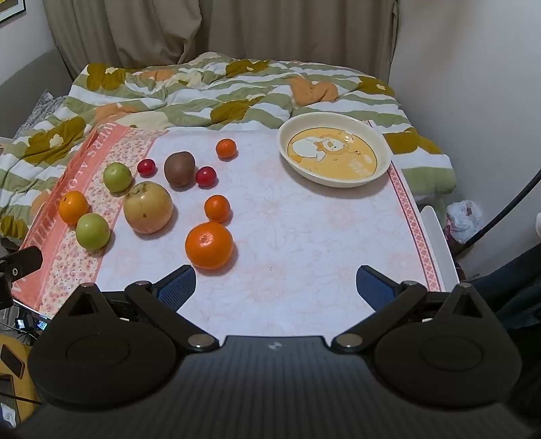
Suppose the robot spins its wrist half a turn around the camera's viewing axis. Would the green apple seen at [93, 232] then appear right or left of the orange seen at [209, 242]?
right
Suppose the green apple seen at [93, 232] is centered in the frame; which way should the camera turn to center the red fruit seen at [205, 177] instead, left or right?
right
